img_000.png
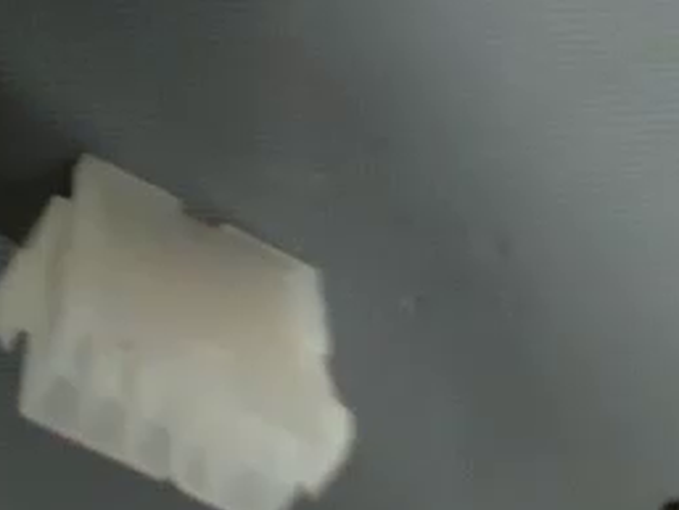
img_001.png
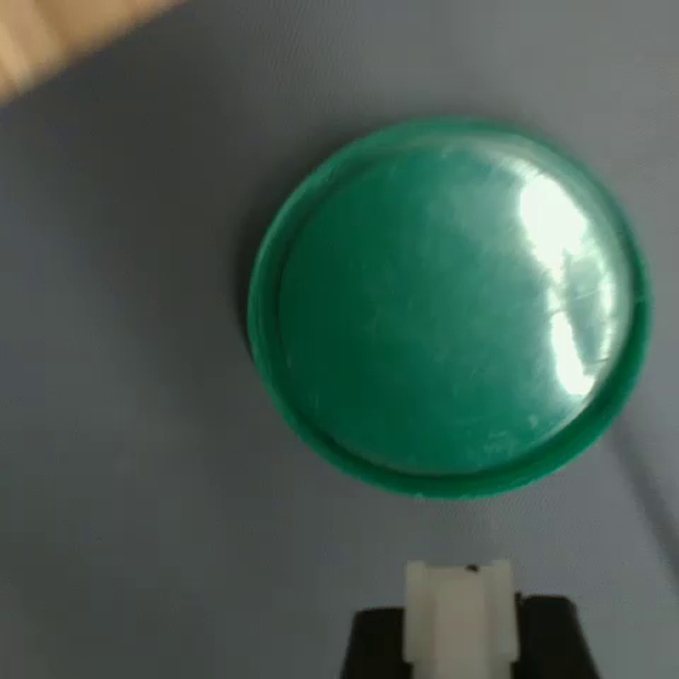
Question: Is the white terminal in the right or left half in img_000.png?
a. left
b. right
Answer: a. left

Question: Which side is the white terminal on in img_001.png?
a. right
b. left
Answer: a. right

